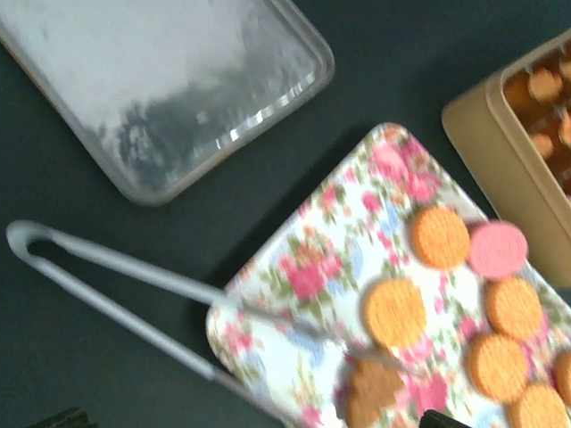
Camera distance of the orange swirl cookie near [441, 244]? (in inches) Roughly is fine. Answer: approx. 11 inches
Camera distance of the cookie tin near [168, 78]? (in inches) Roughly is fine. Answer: approx. 10 inches
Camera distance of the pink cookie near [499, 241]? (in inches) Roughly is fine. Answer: approx. 12 inches
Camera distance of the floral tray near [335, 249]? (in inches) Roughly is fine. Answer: approx. 11 inches
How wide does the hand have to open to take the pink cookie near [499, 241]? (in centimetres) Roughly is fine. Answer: approx. 4 centimetres
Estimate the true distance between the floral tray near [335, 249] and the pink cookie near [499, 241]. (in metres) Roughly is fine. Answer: approx. 0.13 metres
